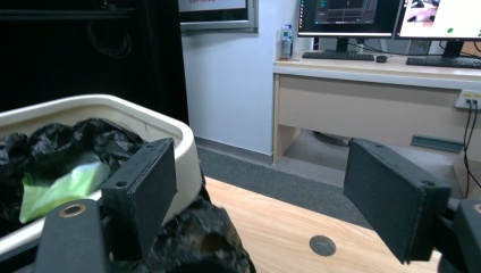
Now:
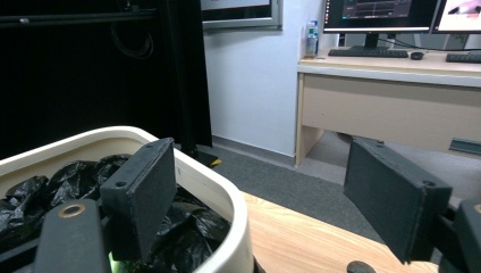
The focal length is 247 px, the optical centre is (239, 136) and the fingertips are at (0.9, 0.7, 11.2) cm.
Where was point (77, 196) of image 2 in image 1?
[55, 147]
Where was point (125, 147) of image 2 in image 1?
[100, 113]
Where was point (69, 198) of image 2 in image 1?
[49, 149]
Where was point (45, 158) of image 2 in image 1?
[24, 119]
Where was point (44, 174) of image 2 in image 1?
[24, 132]
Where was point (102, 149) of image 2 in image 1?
[79, 115]
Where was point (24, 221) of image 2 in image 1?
[9, 161]
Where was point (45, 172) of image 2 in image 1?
[25, 131]
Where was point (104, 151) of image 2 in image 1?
[81, 117]
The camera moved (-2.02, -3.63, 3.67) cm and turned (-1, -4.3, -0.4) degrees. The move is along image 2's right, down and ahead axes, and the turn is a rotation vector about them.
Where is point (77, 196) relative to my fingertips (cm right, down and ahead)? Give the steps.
Match in image 1: (55, 147)
Lens distortion: small
Corrected for the turn = (55, 147) rotated by (1, 4.3, 0.4) degrees = (82, 141)
Disparity in y = 141 − 196 = -55 px
Pixels from centre = 141 − 136 = 5 px
Depth = (focal length × move down − pixels from centre × move ahead) ÷ disparity = (247 × (-3.63) − 5 × 3.67) ÷ (-55) = (-896.61 − 18.35) ÷ (-55) = -914.96 ÷ (-55) = 16.6 cm
Right of the camera = (x − centre x) × depth ÷ focal length = (77 − 239) × 16.6 ÷ 247 = -10.9 cm
Down from the camera = (y − centre y) × depth ÷ focal length = (196 − 136) × 16.6 ÷ 247 = 4.0 cm
From the fingertips = (right, down, depth) − fingertips = (-10.9, 4.0, 16.6) − (0.9, 0.7, 11.2) = (-11.8, 3.3, 5.4) cm
Would the fingertips close on that exact spot? no
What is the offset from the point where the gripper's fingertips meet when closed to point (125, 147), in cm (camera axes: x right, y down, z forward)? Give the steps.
Match in image 1: (100, 113)
Lens distortion: small
Corrected for the turn = (100, 113) rotated by (1, 4.3, 0.4) degrees = (123, 109)
Disparity in y = 109 − 147 = -38 px
Pixels from centre = 109 − 136 = -27 px
Depth = (focal length × move down − pixels from centre × move ahead) ÷ disparity = (247 × (-3.63) − (-27) × 3.67) ÷ (-38) = (-896.61 − (-99.09)) ÷ (-38) = -797.52 ÷ (-38) = 21.0 cm
Right of the camera = (x − centre x) × depth ÷ focal length = (125 − 239) × 21.0 ÷ 247 = -9.7 cm
Down from the camera = (y − centre y) × depth ÷ focal length = (147 − 136) × 21.0 ÷ 247 = 0.9 cm
From the fingertips = (right, down, depth) − fingertips = (-9.7, 0.9, 21.0) − (0.9, 0.7, 11.2) = (-10.6, 0.2, 9.8) cm
Would the fingertips close on that exact spot? no
